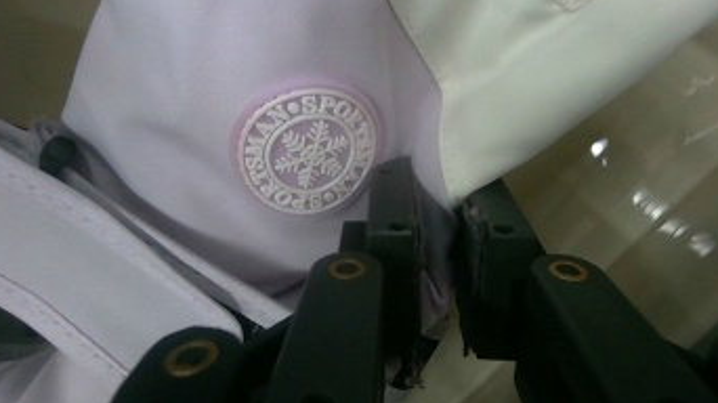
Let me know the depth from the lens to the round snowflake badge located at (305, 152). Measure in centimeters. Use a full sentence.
Seen from the camera, the round snowflake badge located at (305, 152) lies at a depth of 8.5 cm.
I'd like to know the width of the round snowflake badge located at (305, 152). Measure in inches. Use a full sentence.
To fit around the round snowflake badge located at (305, 152), the fingers should spread 1.0 in.
